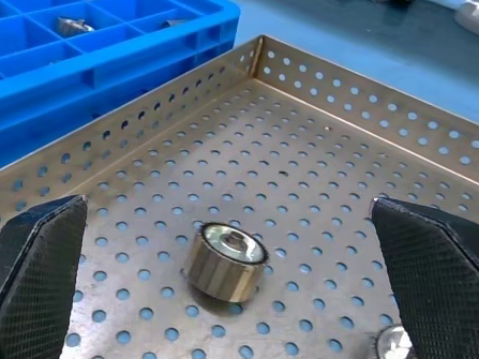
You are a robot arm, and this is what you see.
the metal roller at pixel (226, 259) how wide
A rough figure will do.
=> The width across the metal roller at pixel (226, 259) works out to 3 cm.
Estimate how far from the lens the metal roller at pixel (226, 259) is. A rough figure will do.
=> In this image, the depth of the metal roller at pixel (226, 259) is roughly 19 cm.
